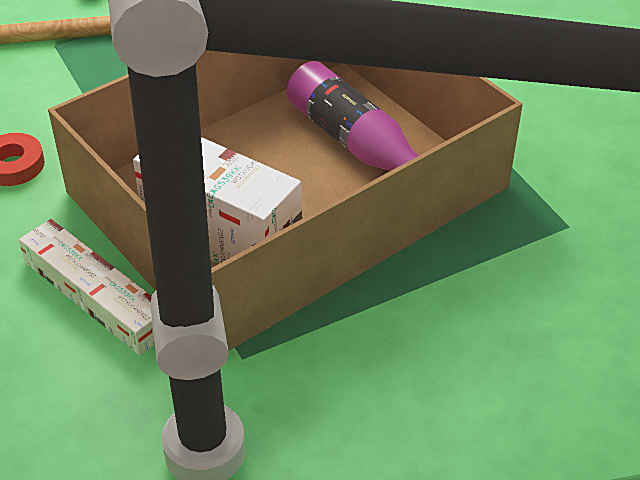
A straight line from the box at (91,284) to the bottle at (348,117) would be 35.1 cm long.
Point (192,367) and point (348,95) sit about 50.0 cm from each other.
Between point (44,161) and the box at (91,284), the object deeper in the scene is point (44,161).
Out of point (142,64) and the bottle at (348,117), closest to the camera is point (142,64).
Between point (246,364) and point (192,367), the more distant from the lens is point (246,364).
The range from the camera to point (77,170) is 117.4 cm.
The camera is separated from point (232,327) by 106.9 cm.
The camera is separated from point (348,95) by 126.8 cm.
